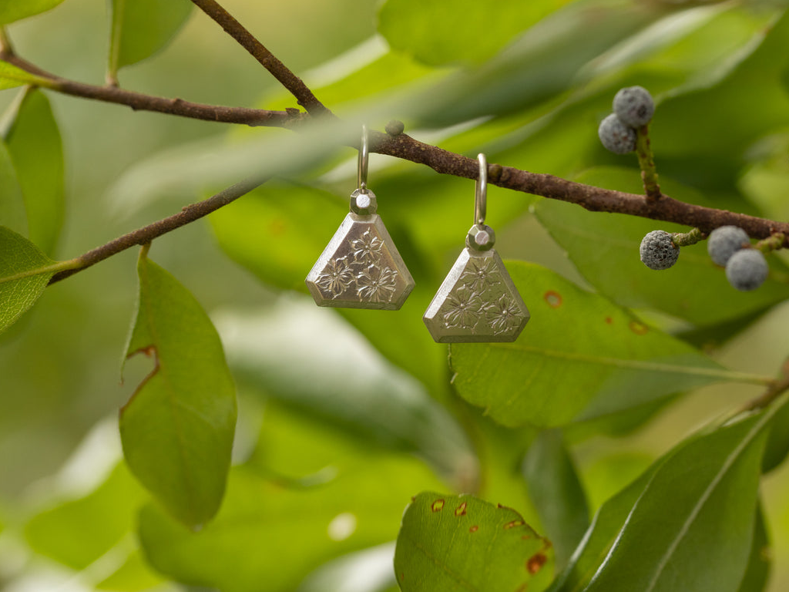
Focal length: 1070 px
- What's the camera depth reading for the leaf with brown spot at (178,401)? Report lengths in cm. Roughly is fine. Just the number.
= 14
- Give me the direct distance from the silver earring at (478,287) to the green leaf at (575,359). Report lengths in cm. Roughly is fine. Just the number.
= 3
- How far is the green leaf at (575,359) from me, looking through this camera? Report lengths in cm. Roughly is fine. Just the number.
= 15
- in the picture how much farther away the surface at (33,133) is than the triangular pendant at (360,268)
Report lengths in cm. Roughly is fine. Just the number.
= 3
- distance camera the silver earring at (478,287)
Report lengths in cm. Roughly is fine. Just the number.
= 12
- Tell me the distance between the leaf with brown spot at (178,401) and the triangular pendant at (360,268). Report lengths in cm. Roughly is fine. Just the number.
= 4
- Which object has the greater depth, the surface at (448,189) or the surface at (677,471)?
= surface at (448,189)
